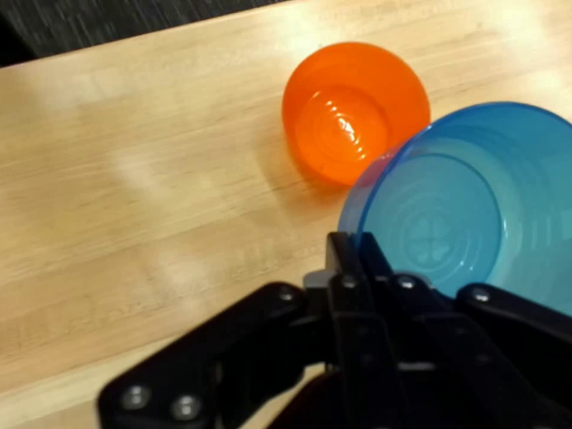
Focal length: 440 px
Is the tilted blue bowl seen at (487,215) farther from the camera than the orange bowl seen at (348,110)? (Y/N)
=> N
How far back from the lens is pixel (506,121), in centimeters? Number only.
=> 18.6
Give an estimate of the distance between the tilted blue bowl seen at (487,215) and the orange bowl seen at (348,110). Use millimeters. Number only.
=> 210
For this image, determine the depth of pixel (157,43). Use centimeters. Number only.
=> 38.6
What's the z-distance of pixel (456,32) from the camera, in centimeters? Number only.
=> 42.1
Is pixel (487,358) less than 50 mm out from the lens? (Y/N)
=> N
